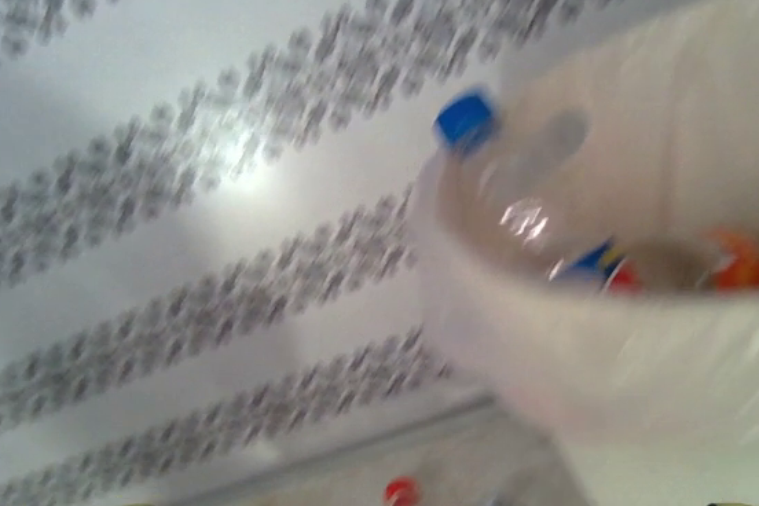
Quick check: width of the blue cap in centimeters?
2.7 centimeters
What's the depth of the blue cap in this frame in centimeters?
25.9 centimeters
